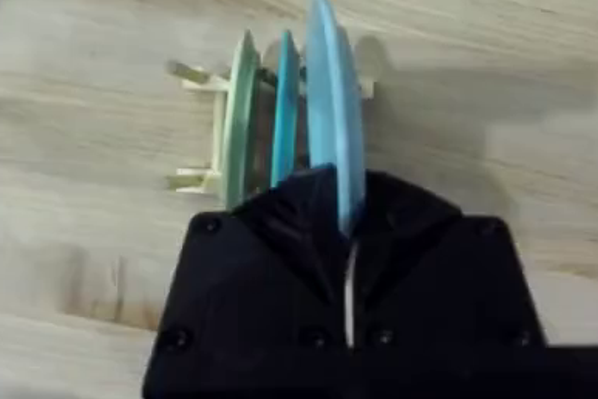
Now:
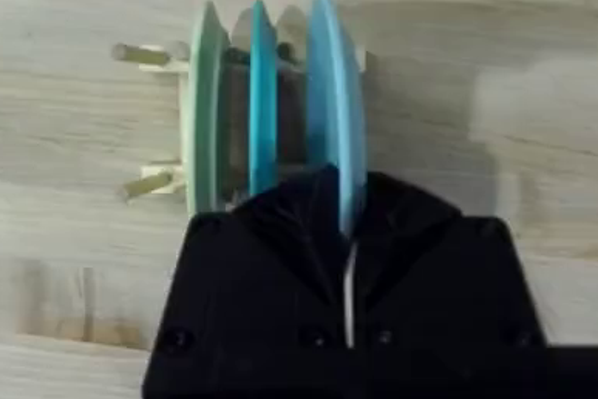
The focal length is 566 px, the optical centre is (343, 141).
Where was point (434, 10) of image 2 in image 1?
[434, 49]
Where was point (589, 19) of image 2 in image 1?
[564, 63]
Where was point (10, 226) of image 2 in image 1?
[59, 216]
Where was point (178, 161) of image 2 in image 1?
[209, 167]
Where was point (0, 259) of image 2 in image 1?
[48, 244]
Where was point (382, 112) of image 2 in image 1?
[386, 133]
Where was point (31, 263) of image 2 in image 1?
[75, 250]
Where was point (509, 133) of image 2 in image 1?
[495, 157]
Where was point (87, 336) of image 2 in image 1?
[117, 318]
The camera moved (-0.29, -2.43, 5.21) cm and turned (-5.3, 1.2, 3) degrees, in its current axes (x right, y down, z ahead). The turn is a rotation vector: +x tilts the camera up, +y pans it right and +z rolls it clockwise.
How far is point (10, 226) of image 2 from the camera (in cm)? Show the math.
Same point in image 1: (59, 216)
Lens distortion: small
With the camera's turn undone = (59, 216) rotated by (5.3, -1.2, -3) degrees = (50, 179)
Disparity in y = 179 − 226 = -47 px
Pixels from centre = 179 − 141 = 38 px
Depth = (focal length × move down − pixels from centre × move ahead) / disparity = (566 × (-2.43) − 38 × 5.21) / (-47) = (-1375.38 − 197.98) / (-47) = -1573.36 / (-47) = 33.5 cm
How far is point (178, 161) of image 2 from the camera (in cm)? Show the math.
Same point in image 1: (209, 167)
Lens distortion: small
With the camera's turn undone = (209, 167) rotated by (5.3, -1.2, -3) degrees = (197, 122)
Disparity in y = 122 − 161 = -39 px
Pixels from centre = 122 − 141 = -19 px
Depth = (focal length × move down − pixels from centre × move ahead) / disparity = (566 × (-2.43) − (-19) × 5.21) / (-39) = (-1375.38 − (-98.99)) / (-39) = -1276.39 / (-39) = 32.7 cm
